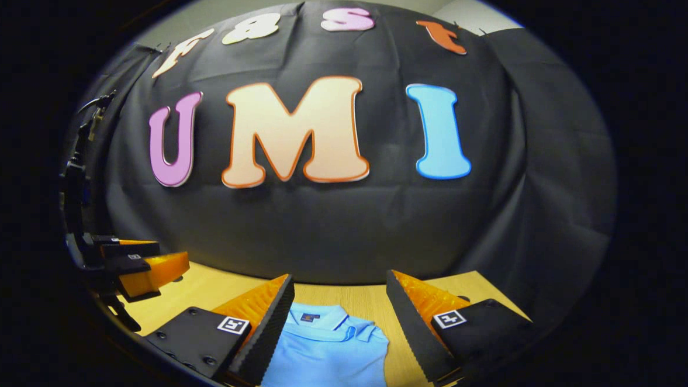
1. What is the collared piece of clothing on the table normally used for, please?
It is normally worn on the upper body as a shirt.
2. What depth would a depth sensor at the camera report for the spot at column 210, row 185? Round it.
~40 centimetres.
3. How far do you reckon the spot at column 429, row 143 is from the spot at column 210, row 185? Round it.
~58 centimetres.
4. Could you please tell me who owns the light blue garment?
I'm afraid the photo can't show who owns it.
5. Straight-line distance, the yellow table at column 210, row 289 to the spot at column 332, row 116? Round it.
~63 centimetres.
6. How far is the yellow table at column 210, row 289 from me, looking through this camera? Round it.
~36 centimetres.
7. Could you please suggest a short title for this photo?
Robot grippers before a lettered backdrop
